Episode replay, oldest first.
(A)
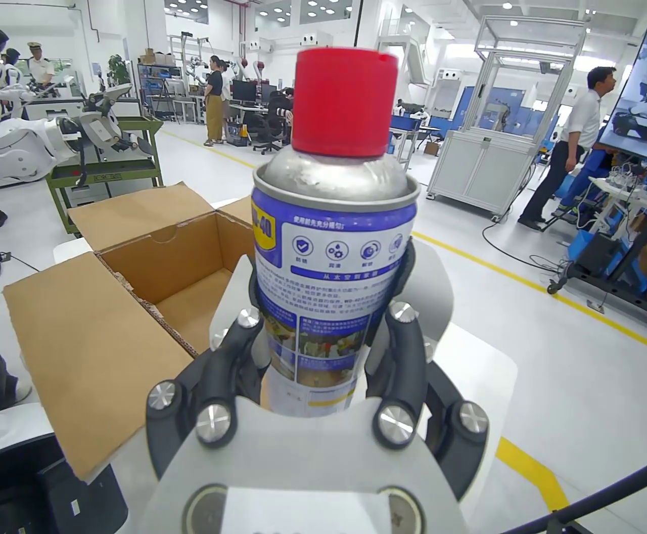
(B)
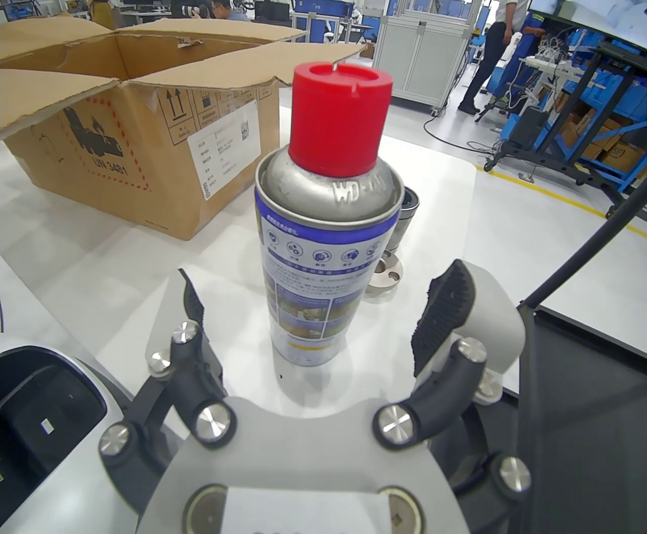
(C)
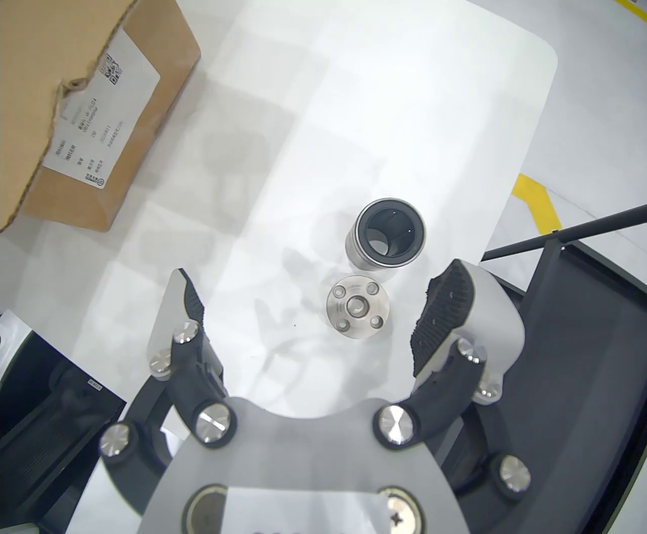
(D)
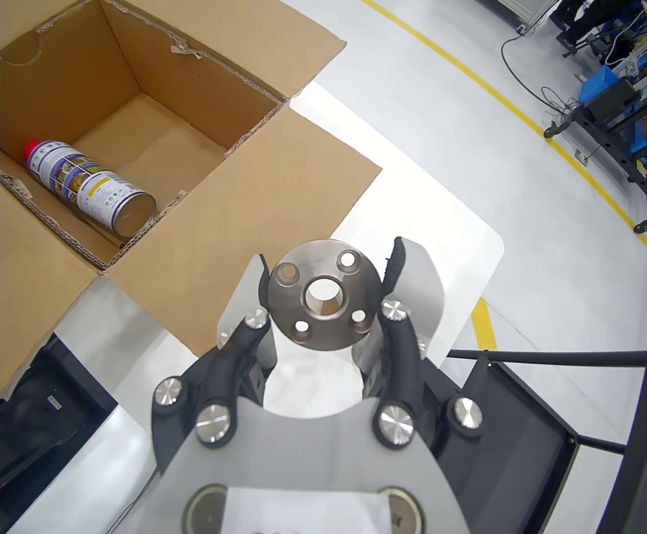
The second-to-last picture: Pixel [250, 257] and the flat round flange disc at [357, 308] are 117 mm apart.
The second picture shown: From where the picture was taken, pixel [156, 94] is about 184 mm away.
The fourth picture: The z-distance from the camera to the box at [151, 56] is 297 mm.
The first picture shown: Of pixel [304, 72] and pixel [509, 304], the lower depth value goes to pixel [304, 72].
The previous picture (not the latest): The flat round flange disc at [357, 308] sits 226 mm from the camera.
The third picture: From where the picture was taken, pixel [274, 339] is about 238 mm away.
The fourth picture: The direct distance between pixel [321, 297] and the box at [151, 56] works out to 400 mm.
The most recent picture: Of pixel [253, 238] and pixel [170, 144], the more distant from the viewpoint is pixel [170, 144].
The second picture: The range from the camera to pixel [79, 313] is 214 mm.
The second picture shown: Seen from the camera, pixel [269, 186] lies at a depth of 93 mm.
